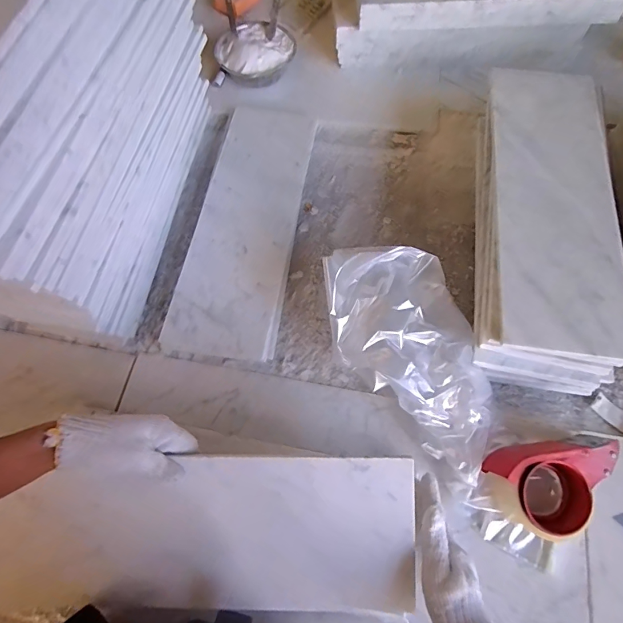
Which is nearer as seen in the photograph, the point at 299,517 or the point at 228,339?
the point at 299,517

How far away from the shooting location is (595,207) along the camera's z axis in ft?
1.721

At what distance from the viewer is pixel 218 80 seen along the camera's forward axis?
0.783 metres

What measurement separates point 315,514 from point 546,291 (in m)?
0.368

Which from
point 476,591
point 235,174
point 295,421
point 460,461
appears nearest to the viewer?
point 476,591

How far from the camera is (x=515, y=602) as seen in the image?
0.461 m

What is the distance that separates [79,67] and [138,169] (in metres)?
0.153

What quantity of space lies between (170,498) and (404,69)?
2.762 ft

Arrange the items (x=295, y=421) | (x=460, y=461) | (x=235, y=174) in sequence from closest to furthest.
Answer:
1. (x=460, y=461)
2. (x=295, y=421)
3. (x=235, y=174)

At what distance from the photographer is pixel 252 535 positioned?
0.403 m

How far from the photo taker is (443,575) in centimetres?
38.0

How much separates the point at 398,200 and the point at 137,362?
1.621ft

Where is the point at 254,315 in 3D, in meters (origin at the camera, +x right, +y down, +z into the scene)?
(-0.082, 0.005, 0.582)

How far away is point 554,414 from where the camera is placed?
54.6cm

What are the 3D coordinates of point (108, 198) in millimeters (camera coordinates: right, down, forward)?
(-243, -135, 481)

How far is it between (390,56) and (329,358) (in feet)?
1.996

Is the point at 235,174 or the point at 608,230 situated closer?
the point at 608,230

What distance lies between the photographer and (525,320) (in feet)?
1.543

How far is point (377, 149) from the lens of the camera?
732 mm

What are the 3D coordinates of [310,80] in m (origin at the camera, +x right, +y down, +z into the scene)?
(-0.002, -0.467, 0.811)

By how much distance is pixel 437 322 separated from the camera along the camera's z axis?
54.3 centimetres

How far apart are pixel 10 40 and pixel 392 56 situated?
0.663m

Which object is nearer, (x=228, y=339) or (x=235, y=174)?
(x=228, y=339)
